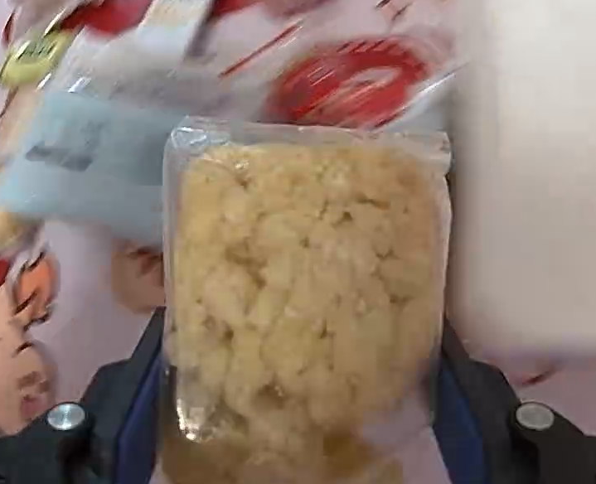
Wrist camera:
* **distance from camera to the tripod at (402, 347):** Not in frame
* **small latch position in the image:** No small latch in this image
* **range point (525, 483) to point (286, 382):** 46 mm
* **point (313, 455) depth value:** 90 mm
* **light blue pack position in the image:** (82, 147)
